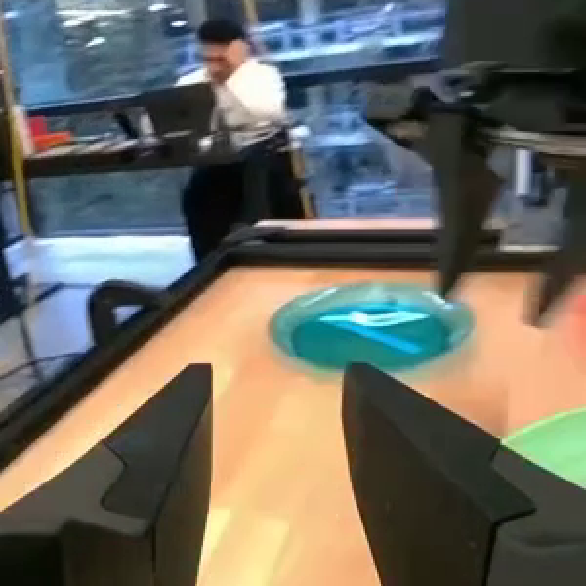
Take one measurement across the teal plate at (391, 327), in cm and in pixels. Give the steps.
True size ≈ 15.9 cm
Edge pixels: (270, 327), (471, 327)
Apparent size = 471 - 270 = 201 px
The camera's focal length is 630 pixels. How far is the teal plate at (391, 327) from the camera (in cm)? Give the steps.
Depth = focal length * true size / apparent size = 630 * 15.9 / 201 = 49.8 cm
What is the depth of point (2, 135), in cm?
237.2
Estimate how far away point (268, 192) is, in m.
2.27
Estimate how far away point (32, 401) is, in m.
0.46
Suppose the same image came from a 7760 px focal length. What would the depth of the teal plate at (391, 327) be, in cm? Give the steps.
Depth = focal length * true size / apparent size = 7760 * 15.9 / 201 = 613.9 cm
